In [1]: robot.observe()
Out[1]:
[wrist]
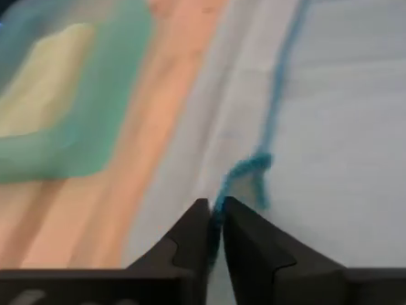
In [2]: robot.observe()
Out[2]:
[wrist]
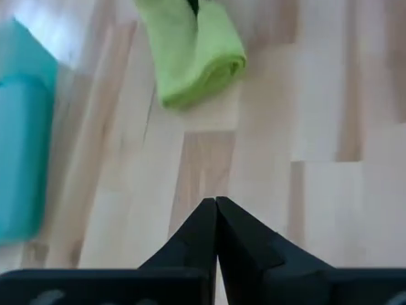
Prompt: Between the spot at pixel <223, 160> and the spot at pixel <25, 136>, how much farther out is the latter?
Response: Roughly 70 mm.

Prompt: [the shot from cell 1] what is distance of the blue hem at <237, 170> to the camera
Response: The camera is 209 mm from the blue hem at <237, 170>.

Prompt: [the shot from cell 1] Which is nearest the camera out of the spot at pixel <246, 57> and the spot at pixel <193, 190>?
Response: The spot at pixel <193, 190> is nearer.

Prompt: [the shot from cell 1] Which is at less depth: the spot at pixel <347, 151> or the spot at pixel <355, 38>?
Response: Looks like the spot at pixel <347, 151>.

